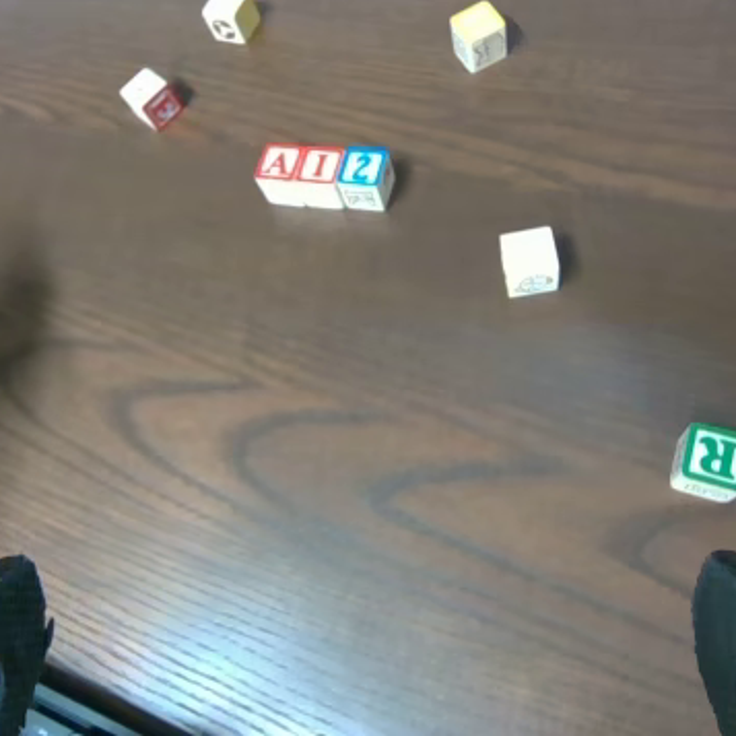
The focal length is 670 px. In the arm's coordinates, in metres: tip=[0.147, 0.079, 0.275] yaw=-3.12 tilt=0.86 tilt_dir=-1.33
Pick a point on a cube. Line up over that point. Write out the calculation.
Cube: pixel (532, 271)
Where the gripper would land: (492, 635)
Gap right in the picture ≈ 0.038 m
Gap up in the picture ≈ 0.197 m
Picture right, in the arm's axes = (cos(yaw), sin(yaw)) = (cos(-3.12), sin(-3.12)) = (-1.000, -0.022)
Picture up, in the arm's axes = (-sin(yaw), cos(yaw)) = (0.022, -1.000)
Move = gap right * picture right + gap up * picture up = 0.038 * (-1.000, -0.022) + 0.197 * (0.022, -1.000) = (-0.034, -0.198) m
New position = tip + move = (0.147, 0.079) + (-0.034, -0.198) = (0.113, -0.119) m
Length of the move = sqrt((-0.034)^2 + (-0.198)^2) = 0.201 m
Lined up before the move (within 0.02 m)? 0.201 >= 0.02, so no
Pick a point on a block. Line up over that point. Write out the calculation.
Block: pixel (716, 448)
Where the gripper would land: (492, 635)
Gap right in the picture ≈ 0.118 m
Gap up in the picture ≈ 0.086 m
Picture right, in the arm's axes = (cos(yaw), sin(yaw)) = (cos(-3.12), sin(-3.12)) = (-1.000, -0.022)
Picture up, in the arm's axes = (-sin(yaw), cos(yaw)) = (0.022, -1.000)
Move = gap right * picture right + gap up * picture up = 0.118 * (-1.000, -0.022) + 0.086 * (0.022, -1.000) = (-0.116, -0.089) m
New position = tip + move = (0.147, 0.079) + (-0.116, -0.089) = (0.031, -0.010) m
Length of the move = sqrt((-0.116)^2 + (-0.089)^2) = 0.146 m
Lined up before the move (within 0.02 m)? 0.146 >= 0.02, so no
